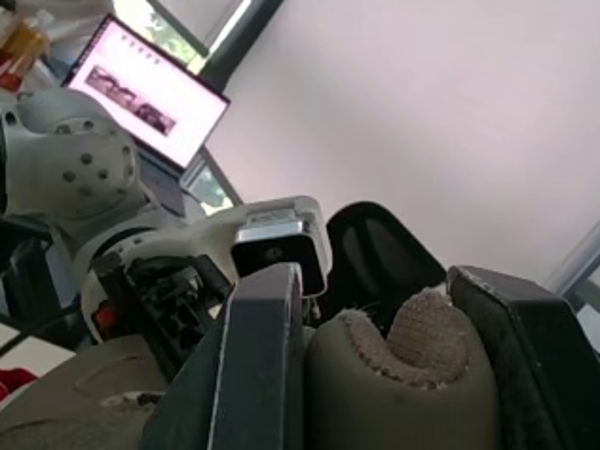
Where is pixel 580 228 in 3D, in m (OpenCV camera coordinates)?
(0.451, 0.006, 1.194)

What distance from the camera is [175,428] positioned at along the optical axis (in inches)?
2.65

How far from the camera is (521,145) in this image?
1325mm

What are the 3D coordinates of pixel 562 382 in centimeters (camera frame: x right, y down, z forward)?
(2.4, 1.5, 6.8)

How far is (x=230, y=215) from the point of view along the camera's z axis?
0.369 metres

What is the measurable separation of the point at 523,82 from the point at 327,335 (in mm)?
1368

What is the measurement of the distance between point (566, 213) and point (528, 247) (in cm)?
8.4

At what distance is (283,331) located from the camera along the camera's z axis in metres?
0.078

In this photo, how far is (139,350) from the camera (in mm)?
303

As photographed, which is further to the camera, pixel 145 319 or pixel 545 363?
pixel 145 319

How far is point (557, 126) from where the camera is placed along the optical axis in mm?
1281

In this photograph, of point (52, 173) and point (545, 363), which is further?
point (52, 173)

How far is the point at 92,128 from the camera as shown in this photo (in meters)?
0.373

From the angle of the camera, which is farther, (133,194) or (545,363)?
(133,194)

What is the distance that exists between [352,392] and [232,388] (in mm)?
13

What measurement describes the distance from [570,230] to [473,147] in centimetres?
28.0

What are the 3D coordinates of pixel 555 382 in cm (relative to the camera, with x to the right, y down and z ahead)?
(2.4, 1.5, 6.8)

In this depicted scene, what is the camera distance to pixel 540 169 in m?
1.283

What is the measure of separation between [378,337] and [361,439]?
13mm

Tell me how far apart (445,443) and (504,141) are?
1.345m

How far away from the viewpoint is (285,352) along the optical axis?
74 mm
